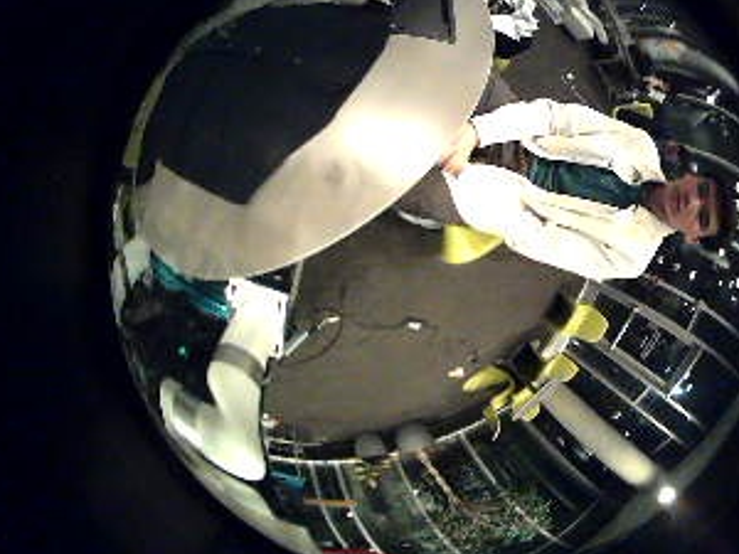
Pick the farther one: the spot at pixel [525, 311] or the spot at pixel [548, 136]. The spot at pixel [525, 311]
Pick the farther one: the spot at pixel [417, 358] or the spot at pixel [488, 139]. The spot at pixel [417, 358]
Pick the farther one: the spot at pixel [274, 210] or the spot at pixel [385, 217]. The spot at pixel [385, 217]
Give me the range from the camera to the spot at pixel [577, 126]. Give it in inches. 6 inches
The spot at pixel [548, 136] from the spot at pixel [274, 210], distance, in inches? 27 inches
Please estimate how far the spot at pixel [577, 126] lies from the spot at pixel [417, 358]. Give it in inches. 72 inches
